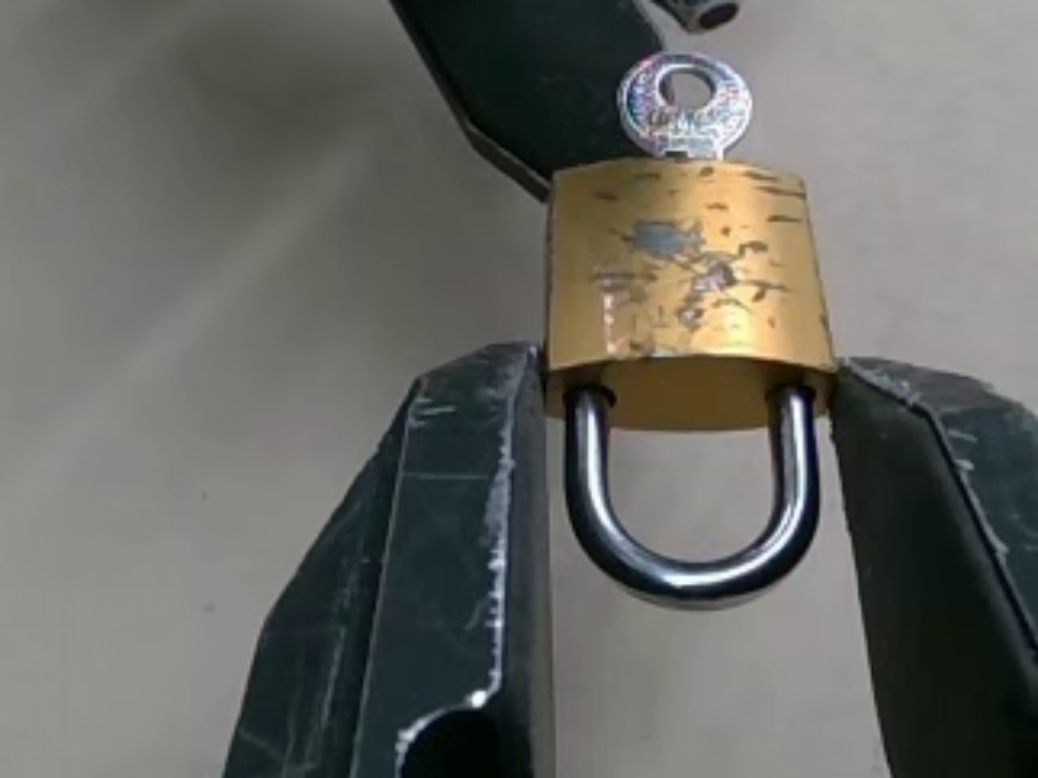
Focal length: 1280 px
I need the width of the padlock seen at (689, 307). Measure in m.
0.023 m.

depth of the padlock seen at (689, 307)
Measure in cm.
10.3 cm.

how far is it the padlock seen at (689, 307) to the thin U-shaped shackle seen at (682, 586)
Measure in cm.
2.2 cm.

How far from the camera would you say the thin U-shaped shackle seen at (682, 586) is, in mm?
97 mm.

